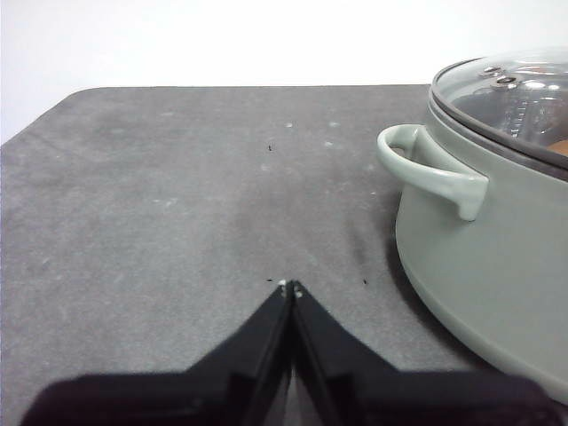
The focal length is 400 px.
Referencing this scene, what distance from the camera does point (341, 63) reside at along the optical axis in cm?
73.9

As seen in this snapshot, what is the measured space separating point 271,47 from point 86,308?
1.879 ft

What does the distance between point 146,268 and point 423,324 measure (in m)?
0.211

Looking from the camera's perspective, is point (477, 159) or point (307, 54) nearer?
point (477, 159)

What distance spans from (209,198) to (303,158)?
0.136 m

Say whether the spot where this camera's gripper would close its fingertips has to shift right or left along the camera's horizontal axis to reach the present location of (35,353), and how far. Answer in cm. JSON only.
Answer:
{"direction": "left", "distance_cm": 15.9}

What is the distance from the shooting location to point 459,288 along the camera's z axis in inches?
8.93

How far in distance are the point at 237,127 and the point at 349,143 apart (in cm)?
16.1

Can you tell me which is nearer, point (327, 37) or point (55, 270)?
point (55, 270)

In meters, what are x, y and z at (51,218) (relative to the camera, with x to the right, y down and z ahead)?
(-0.222, 0.005, 0.376)

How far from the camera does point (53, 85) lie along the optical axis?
0.722m

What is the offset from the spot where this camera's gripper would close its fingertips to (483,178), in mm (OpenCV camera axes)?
(92, -43, 61)

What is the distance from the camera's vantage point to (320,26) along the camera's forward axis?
0.703 metres

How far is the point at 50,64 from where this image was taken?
2.309 feet

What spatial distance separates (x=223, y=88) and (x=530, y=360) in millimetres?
655

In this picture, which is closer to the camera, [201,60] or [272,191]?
[272,191]

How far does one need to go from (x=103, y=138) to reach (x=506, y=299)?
50.7 cm

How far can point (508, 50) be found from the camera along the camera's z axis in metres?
0.748

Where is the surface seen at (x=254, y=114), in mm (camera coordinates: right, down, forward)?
(-55, -150, 614)

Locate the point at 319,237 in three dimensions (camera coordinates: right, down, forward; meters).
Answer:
(0.025, 0.021, 0.355)

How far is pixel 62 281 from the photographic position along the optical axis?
0.307 meters

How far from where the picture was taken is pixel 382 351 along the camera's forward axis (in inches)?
10.09

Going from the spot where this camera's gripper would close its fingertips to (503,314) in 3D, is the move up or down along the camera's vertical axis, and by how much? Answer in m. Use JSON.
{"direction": "down", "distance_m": 0.025}

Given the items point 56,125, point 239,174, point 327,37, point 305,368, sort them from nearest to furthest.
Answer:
point 305,368 → point 239,174 → point 56,125 → point 327,37

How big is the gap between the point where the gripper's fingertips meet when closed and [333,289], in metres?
0.174

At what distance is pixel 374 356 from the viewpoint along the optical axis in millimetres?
84

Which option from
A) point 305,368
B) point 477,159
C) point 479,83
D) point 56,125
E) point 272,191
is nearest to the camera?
point 305,368
